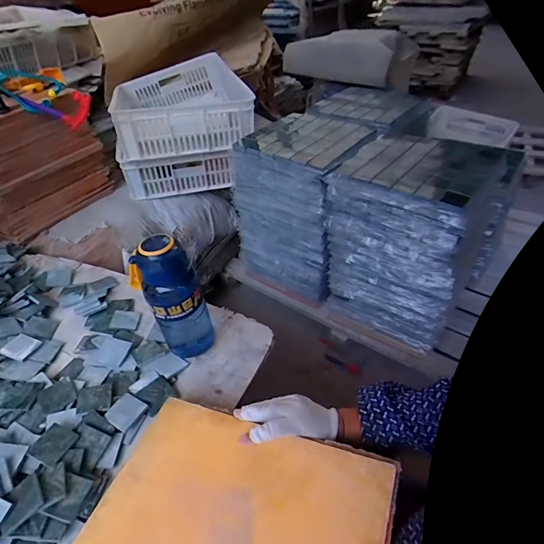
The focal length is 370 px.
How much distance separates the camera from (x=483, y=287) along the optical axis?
1292 millimetres

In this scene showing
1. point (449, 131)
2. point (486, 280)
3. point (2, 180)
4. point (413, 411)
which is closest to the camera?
point (413, 411)

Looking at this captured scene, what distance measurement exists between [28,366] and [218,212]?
2.903 feet

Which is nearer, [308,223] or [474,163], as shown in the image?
[474,163]

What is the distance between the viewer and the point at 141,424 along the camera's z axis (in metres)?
0.56

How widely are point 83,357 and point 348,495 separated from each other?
517 millimetres

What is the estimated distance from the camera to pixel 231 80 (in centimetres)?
184.5

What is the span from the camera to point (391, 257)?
93.3 cm

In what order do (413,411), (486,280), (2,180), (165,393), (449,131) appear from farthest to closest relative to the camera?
(449,131)
(486,280)
(2,180)
(165,393)
(413,411)

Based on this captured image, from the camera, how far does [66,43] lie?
1572 mm

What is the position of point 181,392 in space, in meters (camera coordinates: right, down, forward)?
(-0.149, 0.199, 0.604)

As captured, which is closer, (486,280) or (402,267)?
(402,267)

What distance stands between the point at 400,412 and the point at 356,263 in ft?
1.99

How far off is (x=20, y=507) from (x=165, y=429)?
191 mm

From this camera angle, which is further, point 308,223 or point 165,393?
point 308,223

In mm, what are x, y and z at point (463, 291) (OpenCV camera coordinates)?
(635, 66, 1220)

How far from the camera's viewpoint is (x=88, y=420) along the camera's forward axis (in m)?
0.55

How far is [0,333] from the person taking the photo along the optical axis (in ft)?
2.30

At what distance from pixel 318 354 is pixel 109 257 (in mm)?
740

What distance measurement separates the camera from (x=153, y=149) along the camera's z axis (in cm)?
115.2

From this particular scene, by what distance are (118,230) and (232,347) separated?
67.3cm

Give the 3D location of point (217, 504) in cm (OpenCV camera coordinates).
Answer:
(-6.2, 26.4, 41.7)

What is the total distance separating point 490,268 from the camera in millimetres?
1276
